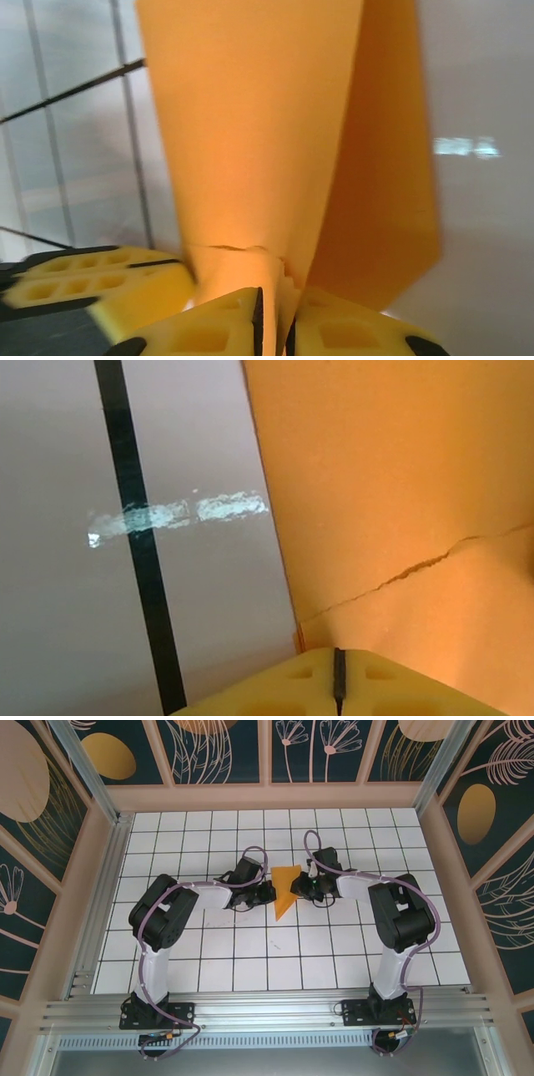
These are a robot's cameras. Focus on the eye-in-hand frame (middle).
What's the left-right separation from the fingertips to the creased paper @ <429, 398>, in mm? Probably 22 mm right.
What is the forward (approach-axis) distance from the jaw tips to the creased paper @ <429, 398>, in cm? Approximately 4.4 cm.
